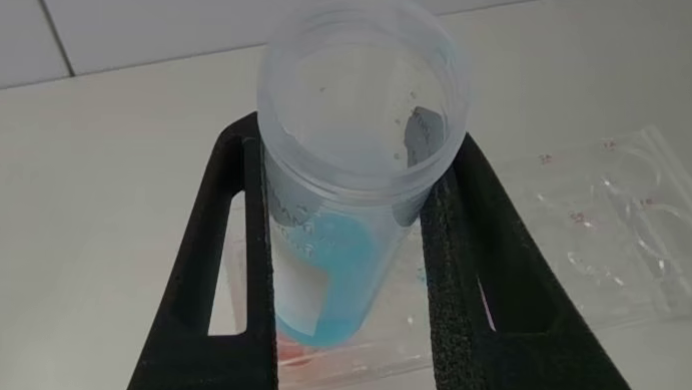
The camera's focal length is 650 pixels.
Tell me the distance from the viewpoint to point [41, 305].
Answer: Approximately 369 millimetres.
What depth would a depth sensor at the camera report for point [23, 147]?
Answer: Approximately 425 millimetres.
What's the depth of point [38, 93] in this frame?
Answer: Approximately 450 millimetres.
Estimate the distance that separates point [399, 368] and point [343, 254].
Answer: Approximately 256 millimetres.
distance from camera to point [160, 195]?
Answer: Approximately 413 millimetres.
Need depth of point [498, 113] from the camera.
Answer: Approximately 463 millimetres.
please estimate depth for point [343, 254]
Answer: Approximately 123 millimetres.
